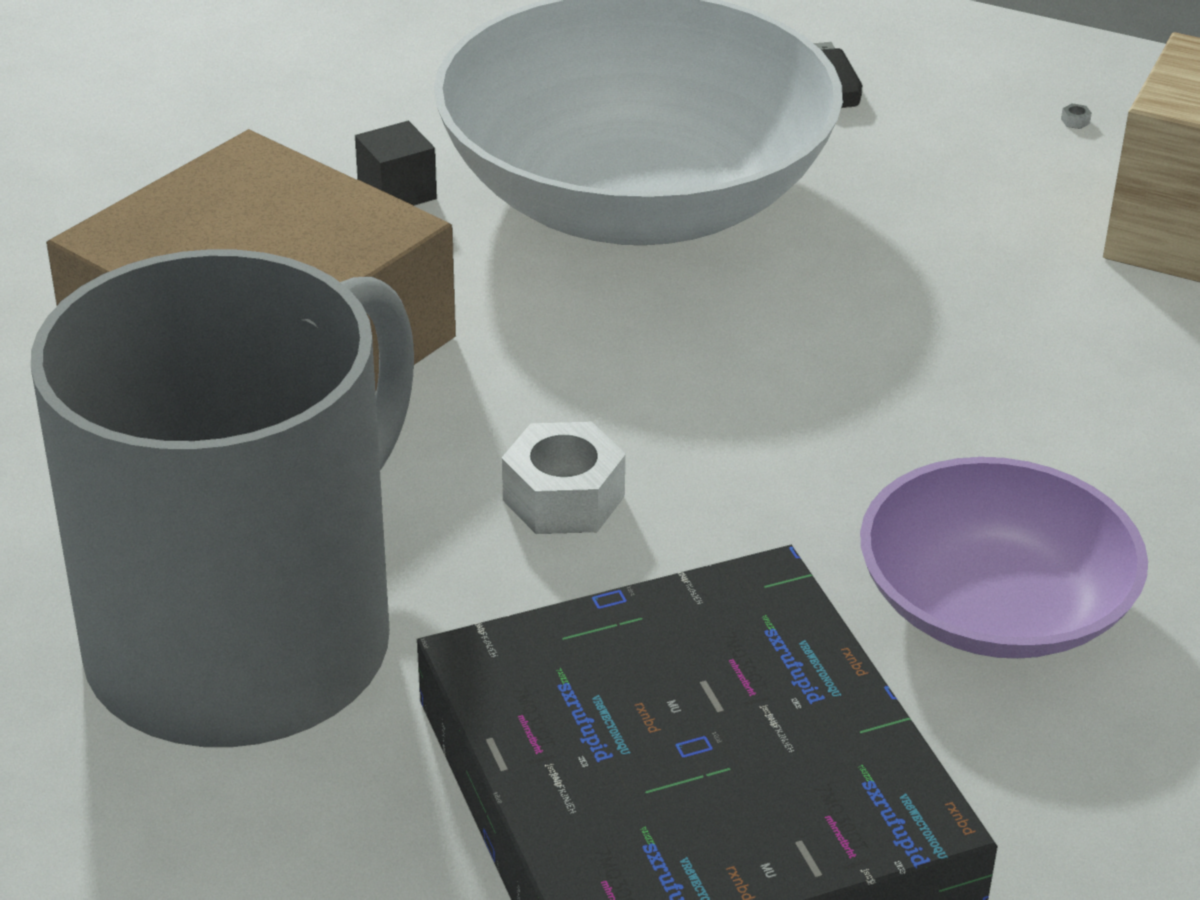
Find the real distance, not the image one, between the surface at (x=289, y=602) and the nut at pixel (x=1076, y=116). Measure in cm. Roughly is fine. 41
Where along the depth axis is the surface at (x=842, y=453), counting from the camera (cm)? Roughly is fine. 73
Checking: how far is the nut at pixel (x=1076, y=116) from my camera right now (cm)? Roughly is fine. 88
